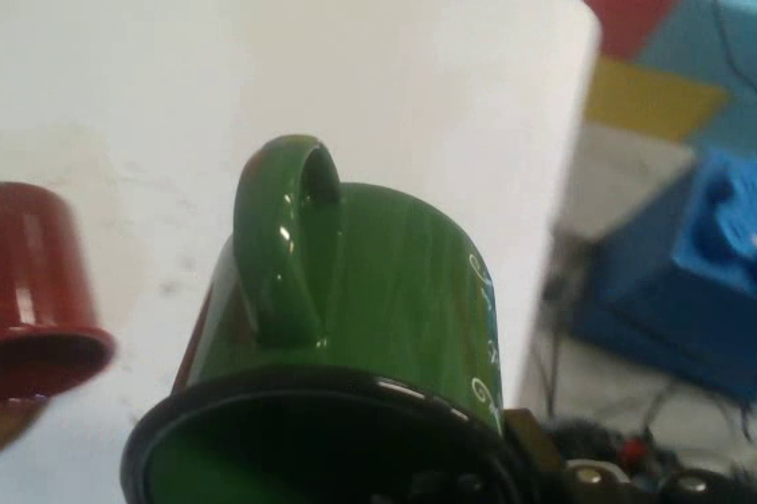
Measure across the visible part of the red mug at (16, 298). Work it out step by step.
Physical span ≈ 12.0 cm
Endpoints: (16, 182), (16, 402)
Span in the image = 402 - 182 = 220 px
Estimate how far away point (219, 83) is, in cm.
57.2
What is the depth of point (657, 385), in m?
1.58
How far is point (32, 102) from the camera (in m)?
0.55
